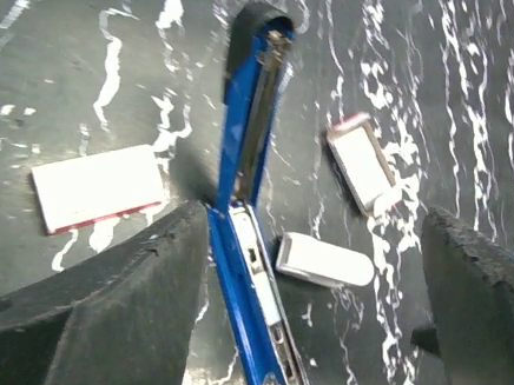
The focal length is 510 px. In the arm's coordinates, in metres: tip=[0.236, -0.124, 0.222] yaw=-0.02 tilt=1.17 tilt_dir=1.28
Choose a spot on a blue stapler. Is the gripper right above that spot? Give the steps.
Blue stapler: at (246, 152)
Spot straight below the gripper: (134, 242)
Gap right in the picture ≈ 0.044 m
Gap up in the picture ≈ 0.052 m
Picture right, in the arm's axes = (cos(yaw), sin(yaw)) = (cos(-0.02), sin(-0.02)) = (1.000, -0.020)
Picture up, in the arm's axes = (-sin(yaw), cos(yaw)) = (0.020, 1.000)
Move = gap right × picture right + gap up × picture up = 0.044 × (1.000, -0.020) + 0.052 × (0.020, 1.000) = (0.045, 0.051) m
New position = tip + move = (0.236, -0.124) + (0.045, 0.051) = (0.281, -0.073) m
Length of the move = √(0.045² + 0.051²) = 0.068 m
Lined up (within 0.02 m)? 0.068 ≥ 0.02, so no
